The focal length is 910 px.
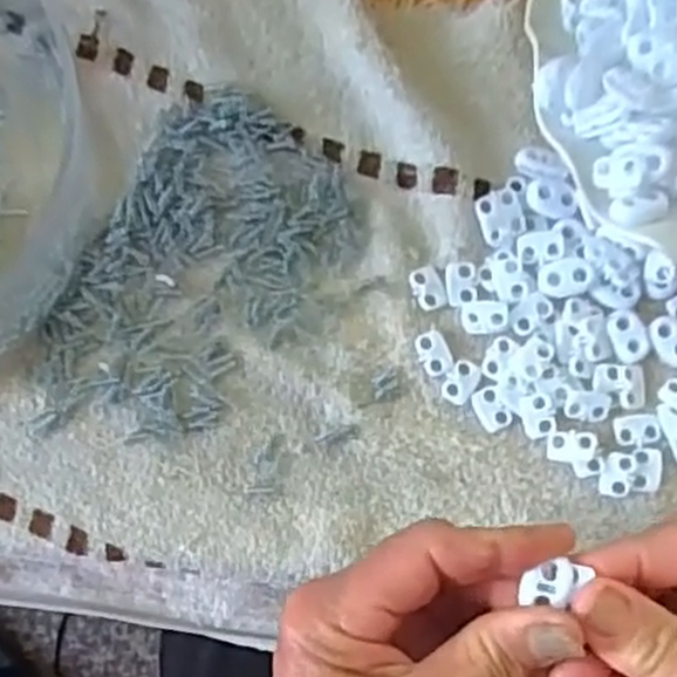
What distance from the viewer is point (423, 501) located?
377mm

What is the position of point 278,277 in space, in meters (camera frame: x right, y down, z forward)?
(-0.026, -0.024, 0.397)

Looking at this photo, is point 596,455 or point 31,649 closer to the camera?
point 596,455

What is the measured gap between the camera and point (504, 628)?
27.8 centimetres

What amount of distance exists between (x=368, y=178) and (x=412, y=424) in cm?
10.6

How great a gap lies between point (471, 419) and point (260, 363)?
9.1 cm

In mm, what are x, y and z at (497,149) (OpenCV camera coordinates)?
(66, -76, 415)

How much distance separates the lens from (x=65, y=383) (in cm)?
38.2

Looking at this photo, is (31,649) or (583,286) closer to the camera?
(583,286)

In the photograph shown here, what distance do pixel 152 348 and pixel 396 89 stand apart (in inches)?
5.77

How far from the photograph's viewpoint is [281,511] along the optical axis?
374mm

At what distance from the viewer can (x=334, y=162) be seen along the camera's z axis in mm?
412

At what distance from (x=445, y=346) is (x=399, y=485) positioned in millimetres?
61

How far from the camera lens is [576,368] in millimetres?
389

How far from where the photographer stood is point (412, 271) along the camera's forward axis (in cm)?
39.9

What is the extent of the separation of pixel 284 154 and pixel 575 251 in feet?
0.422

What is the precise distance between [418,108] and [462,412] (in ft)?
0.415

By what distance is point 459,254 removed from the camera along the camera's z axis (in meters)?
0.401

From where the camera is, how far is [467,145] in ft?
1.340

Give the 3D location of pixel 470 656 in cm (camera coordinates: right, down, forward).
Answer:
(4.2, 10.0, 27.6)
